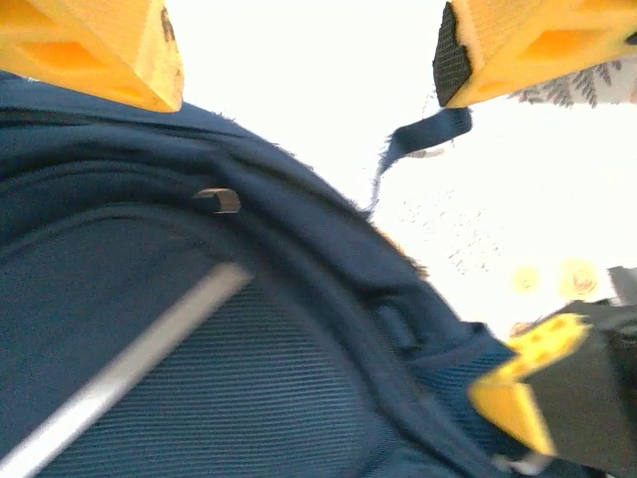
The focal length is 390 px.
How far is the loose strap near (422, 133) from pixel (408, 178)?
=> roughly 0.028 meters
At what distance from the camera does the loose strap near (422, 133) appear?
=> Looks like 0.231 meters.
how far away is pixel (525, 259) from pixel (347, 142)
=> I'd say 0.145 meters.
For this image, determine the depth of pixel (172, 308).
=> 0.181 meters.
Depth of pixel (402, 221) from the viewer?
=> 0.243 meters, roughly.
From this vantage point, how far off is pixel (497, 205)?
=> Around 0.253 meters.
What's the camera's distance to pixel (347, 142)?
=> It's roughly 0.232 meters from the lens.
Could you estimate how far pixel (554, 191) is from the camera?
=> It's 0.259 meters away.
